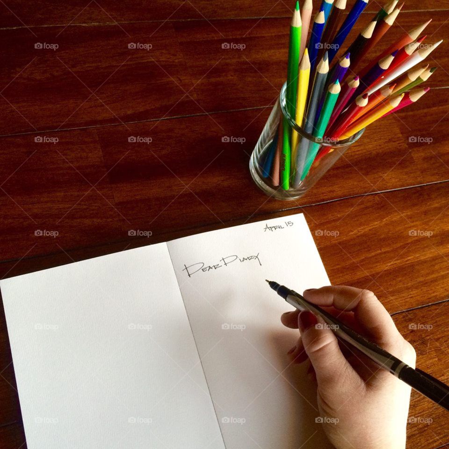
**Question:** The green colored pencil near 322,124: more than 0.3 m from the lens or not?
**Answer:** Yep.

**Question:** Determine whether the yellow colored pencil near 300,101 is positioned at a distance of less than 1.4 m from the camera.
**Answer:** Yep.

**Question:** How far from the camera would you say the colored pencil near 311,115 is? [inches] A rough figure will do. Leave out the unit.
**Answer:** 24

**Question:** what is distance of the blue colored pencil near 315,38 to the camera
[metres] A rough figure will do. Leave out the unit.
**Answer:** 0.60

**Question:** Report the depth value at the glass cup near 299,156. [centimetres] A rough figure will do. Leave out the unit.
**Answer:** 66

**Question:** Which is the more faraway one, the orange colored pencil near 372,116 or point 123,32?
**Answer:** point 123,32

